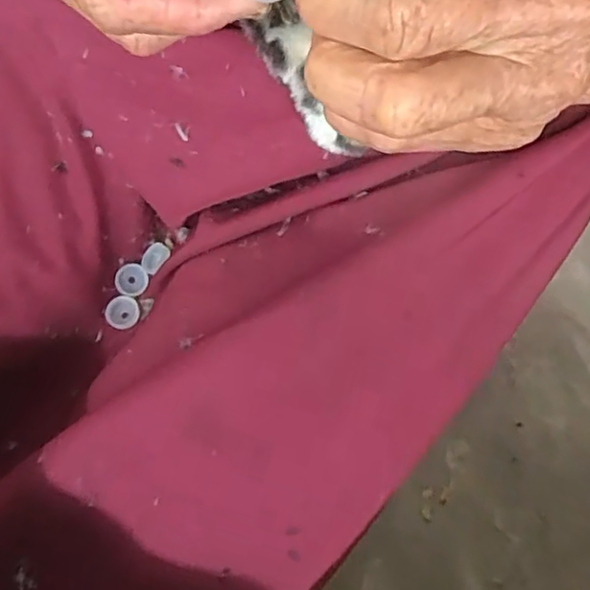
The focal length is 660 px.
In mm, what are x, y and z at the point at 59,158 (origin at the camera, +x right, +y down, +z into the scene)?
(-118, -68, 316)

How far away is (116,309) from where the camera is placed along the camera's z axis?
34.8 centimetres

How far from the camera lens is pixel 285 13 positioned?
7.36 inches

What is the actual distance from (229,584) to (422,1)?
0.744ft

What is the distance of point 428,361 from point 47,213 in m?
0.191

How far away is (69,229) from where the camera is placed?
12.68 inches

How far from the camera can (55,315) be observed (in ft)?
1.075

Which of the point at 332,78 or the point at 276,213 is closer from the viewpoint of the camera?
the point at 332,78

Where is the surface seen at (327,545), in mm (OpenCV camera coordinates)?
(12, 95, 281)

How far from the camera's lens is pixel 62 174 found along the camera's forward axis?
0.316 meters

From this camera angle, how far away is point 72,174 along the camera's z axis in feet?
1.039

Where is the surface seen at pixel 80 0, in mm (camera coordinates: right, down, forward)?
(-59, -80, 165)

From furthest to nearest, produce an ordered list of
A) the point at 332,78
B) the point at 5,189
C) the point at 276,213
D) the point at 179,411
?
the point at 5,189 → the point at 276,213 → the point at 179,411 → the point at 332,78

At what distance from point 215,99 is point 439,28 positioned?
13.8 cm

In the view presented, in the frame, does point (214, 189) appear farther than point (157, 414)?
Yes

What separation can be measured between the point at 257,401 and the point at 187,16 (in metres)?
0.144

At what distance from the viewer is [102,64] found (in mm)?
270

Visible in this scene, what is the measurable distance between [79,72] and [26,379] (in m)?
0.148

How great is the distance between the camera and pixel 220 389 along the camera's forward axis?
25.1cm

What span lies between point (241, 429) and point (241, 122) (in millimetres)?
119

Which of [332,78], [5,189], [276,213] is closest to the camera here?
[332,78]

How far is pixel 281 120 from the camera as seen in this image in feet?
0.834

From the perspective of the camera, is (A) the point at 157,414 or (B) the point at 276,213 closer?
(A) the point at 157,414
